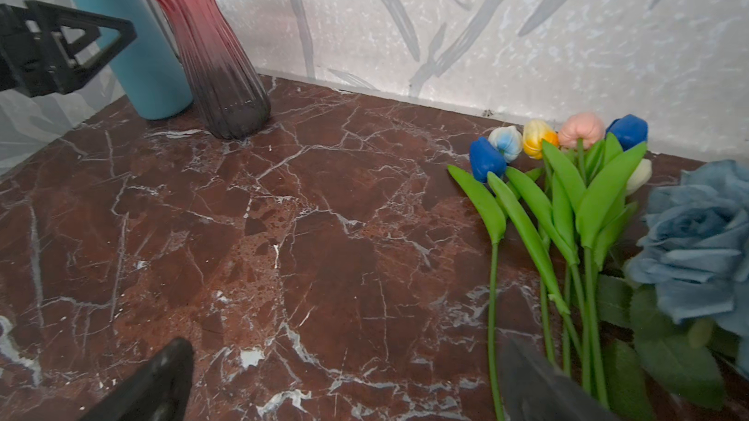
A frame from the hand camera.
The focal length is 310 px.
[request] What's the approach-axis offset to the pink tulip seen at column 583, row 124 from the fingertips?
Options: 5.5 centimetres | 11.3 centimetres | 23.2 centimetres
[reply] 23.2 centimetres
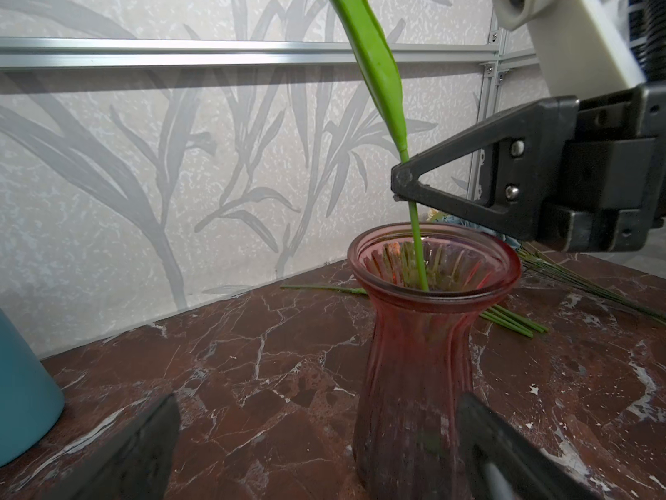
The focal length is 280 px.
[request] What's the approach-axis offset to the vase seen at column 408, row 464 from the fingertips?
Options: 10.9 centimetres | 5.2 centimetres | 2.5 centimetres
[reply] 5.2 centimetres
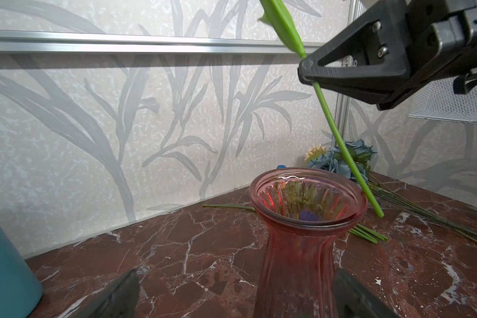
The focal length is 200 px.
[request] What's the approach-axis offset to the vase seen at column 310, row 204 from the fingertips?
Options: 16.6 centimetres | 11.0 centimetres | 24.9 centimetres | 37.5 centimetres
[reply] 11.0 centimetres
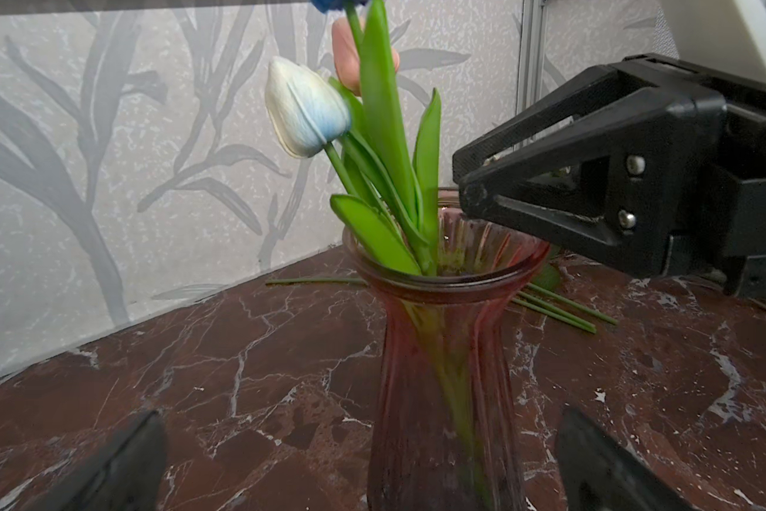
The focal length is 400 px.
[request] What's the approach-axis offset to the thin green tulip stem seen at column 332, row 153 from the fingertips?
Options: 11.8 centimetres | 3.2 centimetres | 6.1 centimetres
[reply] 11.8 centimetres
